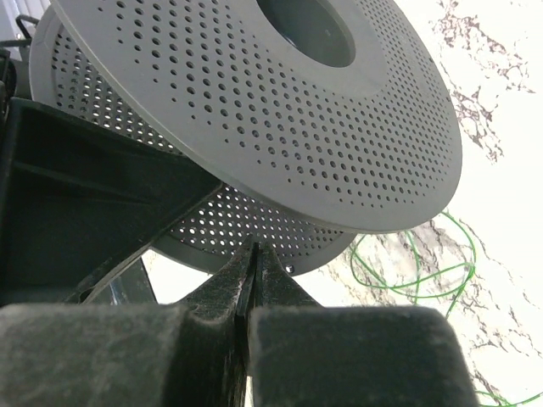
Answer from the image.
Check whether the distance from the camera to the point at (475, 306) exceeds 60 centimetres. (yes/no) no
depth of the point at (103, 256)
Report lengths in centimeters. 10.6
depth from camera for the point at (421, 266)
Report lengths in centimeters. 27.5
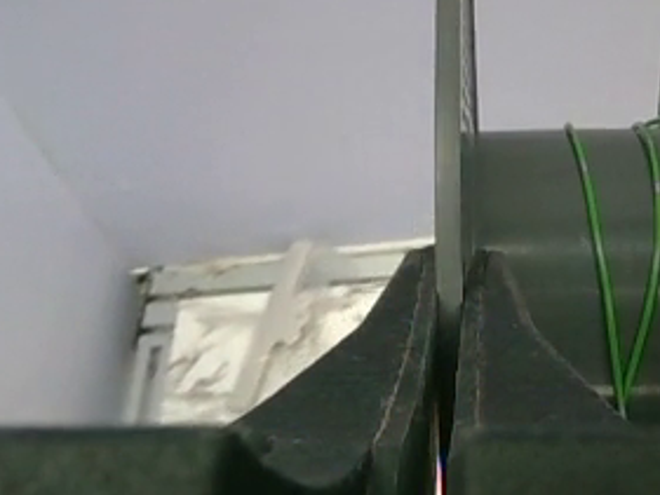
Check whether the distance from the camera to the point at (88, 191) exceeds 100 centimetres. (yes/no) no
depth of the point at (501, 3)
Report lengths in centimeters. 55.3
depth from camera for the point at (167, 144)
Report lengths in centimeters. 68.7
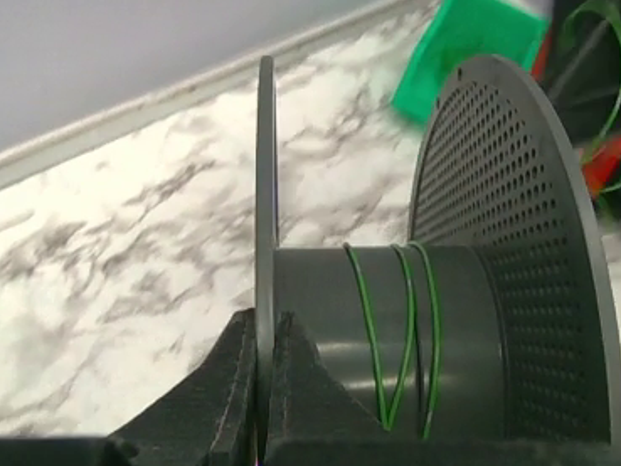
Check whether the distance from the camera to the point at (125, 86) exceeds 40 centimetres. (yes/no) yes
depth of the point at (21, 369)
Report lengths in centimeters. 53.3
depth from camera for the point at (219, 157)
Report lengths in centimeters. 68.1
